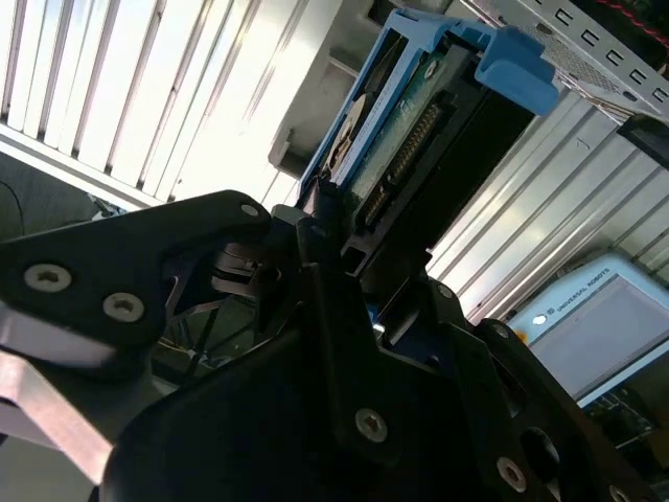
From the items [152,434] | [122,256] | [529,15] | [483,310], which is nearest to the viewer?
[152,434]

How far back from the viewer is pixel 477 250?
0.546 meters

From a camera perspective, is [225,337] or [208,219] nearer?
[208,219]

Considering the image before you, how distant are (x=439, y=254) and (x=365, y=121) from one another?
0.409m

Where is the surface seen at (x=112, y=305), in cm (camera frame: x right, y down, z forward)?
(-3.6, 0.9, 6.8)

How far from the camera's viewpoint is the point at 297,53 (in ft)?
1.398

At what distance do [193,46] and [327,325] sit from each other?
43.5 centimetres

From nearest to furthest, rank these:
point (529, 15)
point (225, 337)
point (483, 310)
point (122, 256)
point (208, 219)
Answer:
point (122, 256) → point (208, 219) → point (529, 15) → point (483, 310) → point (225, 337)

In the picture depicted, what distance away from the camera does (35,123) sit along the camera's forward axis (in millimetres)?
472

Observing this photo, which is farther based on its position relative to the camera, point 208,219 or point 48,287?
point 208,219

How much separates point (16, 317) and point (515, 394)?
106mm

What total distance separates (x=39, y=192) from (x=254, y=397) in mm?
1729

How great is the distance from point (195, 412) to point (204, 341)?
1.471 metres

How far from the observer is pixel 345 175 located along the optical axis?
159 mm

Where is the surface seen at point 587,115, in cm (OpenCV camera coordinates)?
(28.0, -14.6, 44.9)

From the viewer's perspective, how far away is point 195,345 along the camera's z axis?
1.437 metres

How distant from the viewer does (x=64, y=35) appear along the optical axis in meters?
0.423

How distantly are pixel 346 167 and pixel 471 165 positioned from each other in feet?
0.199

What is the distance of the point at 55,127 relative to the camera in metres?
0.473

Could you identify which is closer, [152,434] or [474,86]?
[152,434]

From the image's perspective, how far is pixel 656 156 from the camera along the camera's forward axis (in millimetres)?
329

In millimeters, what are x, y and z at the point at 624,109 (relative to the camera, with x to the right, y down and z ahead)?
(244, -117, 343)

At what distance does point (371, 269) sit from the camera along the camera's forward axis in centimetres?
12.8
